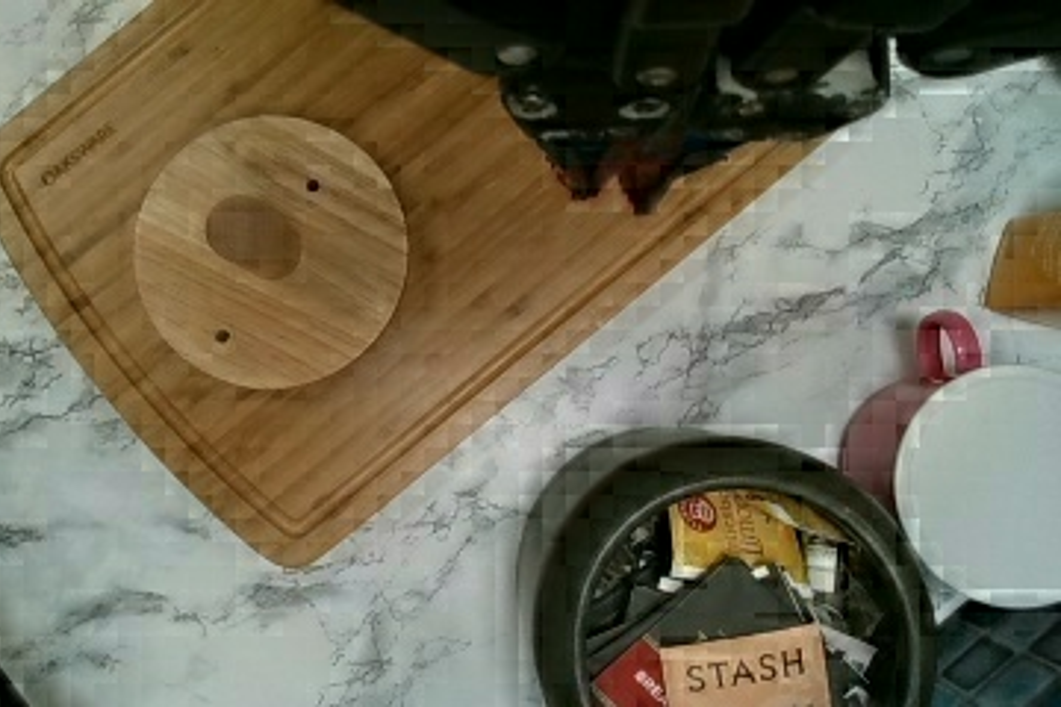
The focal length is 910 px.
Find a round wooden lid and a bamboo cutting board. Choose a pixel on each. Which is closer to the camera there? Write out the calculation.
Round wooden lid: at (243, 219), depth ≈ 40.7 cm
Bamboo cutting board: at (296, 455), depth ≈ 49.0 cm
Comparison: 40.7 < 49.0
Closer to the camera: round wooden lid
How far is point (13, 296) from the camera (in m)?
0.517
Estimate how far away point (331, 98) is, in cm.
50.0
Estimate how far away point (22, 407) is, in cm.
51.3
